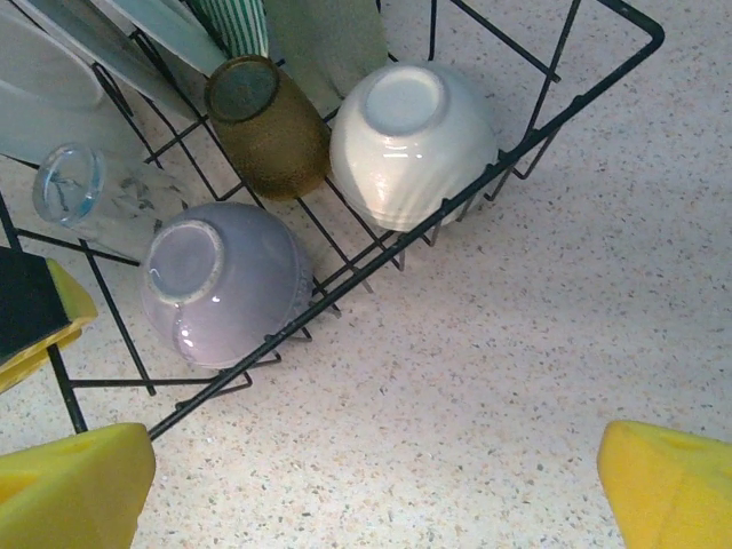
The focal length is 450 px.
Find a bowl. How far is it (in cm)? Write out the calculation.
Pixel: (224, 271)
Opposite edges: (155, 330), (285, 226)
Size in the image = sqrt((285 - 155)^2 + (330 - 226)^2) = 166 px
Actual size ≈ 9.9 cm
Depth = focal length * actual size / size in the image = 450 * 9.9 / 166 = 26.8 cm
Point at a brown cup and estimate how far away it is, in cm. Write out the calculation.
Pixel: (272, 134)
Opposite edges: (225, 64), (309, 190)
Size in the image = sqrt((309 - 225)^2 + (190 - 64)^2) = 151 px
Actual size ≈ 9.5 cm
Depth = focal length * actual size / size in the image = 450 * 9.5 / 151 = 28.3 cm
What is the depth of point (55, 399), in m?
0.352
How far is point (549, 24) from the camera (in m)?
0.357
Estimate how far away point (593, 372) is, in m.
0.274
